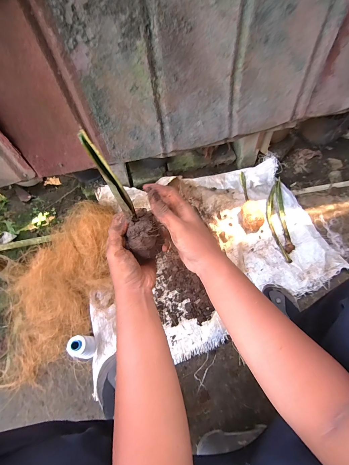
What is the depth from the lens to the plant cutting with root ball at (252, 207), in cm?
89.2
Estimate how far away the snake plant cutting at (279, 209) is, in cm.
86.5
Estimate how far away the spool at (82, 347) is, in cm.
64.9
